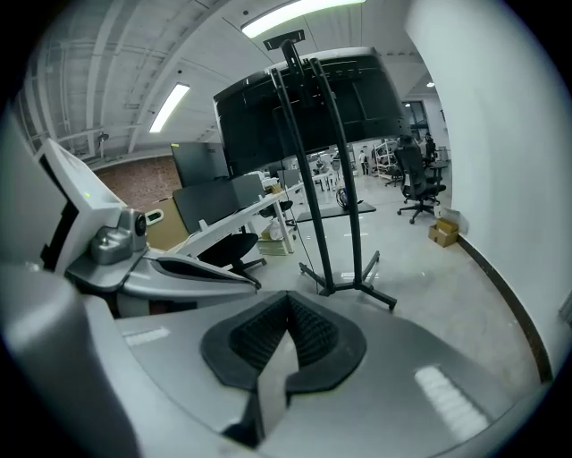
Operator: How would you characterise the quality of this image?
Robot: It is a muted, slightly soft image with strong fisheye distortion and dark corners.
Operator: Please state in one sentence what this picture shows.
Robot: The picture shows a fisheye view of an office or workshop, with a gripper in the foreground and a large screen on a wheeled black stand seen from behind.
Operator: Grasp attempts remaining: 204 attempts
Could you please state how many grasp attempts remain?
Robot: 204 attempts
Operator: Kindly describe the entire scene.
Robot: A grey device with black textured gripping surfaces fills the foreground, with another pale grey piece of equipment to the left. Beyond it, a large display is mounted on a black wheeled stand, surrounded by desks, office chairs and cardboard boxes on a pale, glossy floor. A white wall stands on the right, a brick wall is visible on the left, and bright ceiling lights hang overhead.
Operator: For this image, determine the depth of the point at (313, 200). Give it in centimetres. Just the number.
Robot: 67.9
